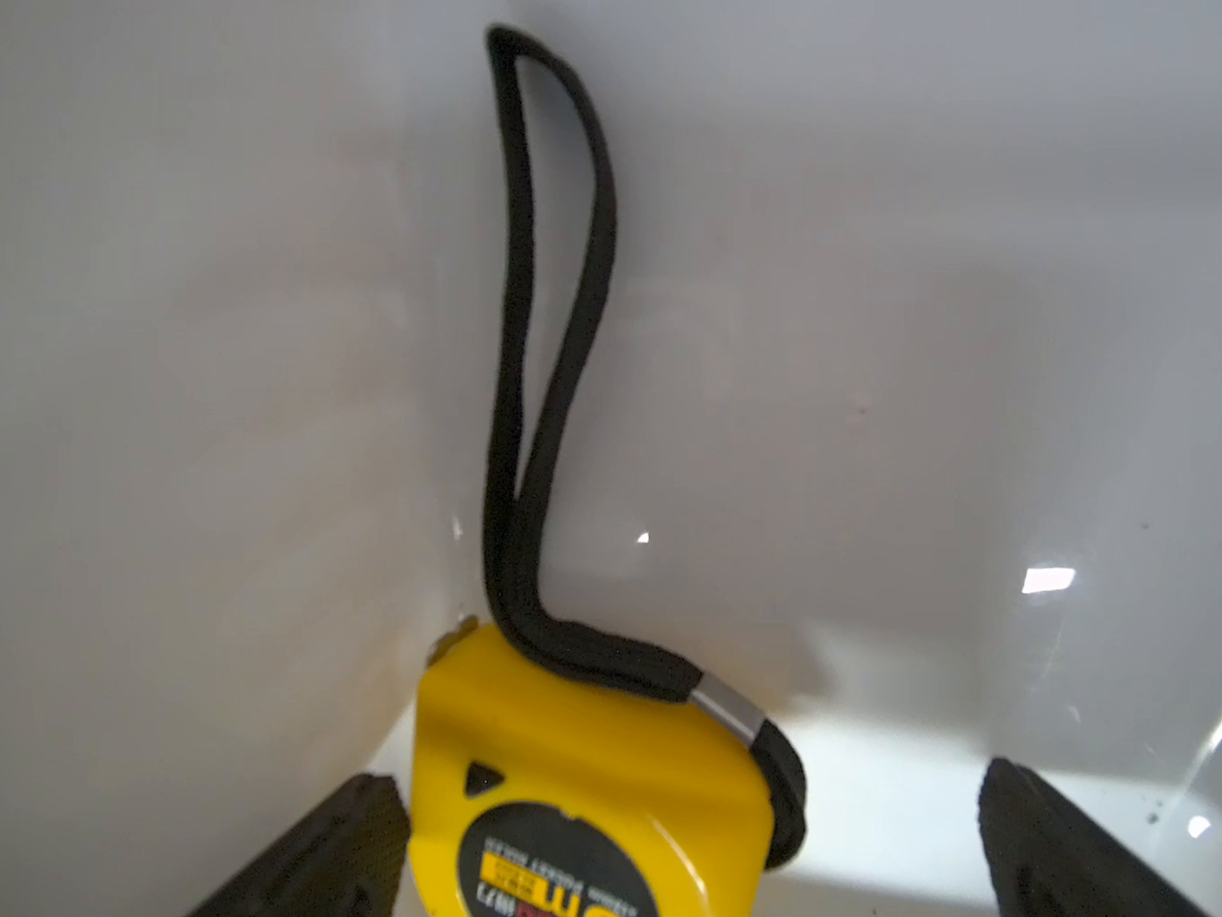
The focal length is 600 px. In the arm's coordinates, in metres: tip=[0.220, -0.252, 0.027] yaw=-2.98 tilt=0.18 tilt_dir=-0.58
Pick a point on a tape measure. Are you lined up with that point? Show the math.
Tape measure: at (587, 829)
Going straight down, the gripper lands at: (693, 802)
Error right in the image ≈ -0.014 m
Error up in the image ≈ 0.001 m
Image right, in the arm's axes = (cos(yaw), sin(yaw)) = (cos(-2.98), sin(-2.98)) = (-0.987, -0.161)
Image up, in the arm's axes = (-sin(yaw), cos(yaw)) = (0.161, -0.987)
Move = error right × image right + error up × image up = -0.014 × (-0.987, -0.161) + 0.001 × (0.161, -0.987) = (0.014, 0.001) m
New position = tip + move = (0.220, -0.252) + (0.014, 0.001) = (0.234, -0.251) m
Length of the move = √(0.014² + 0.001²) = 0.014 m
Lined up (within 0.02 m)? 0.014 < 0.02, so yes
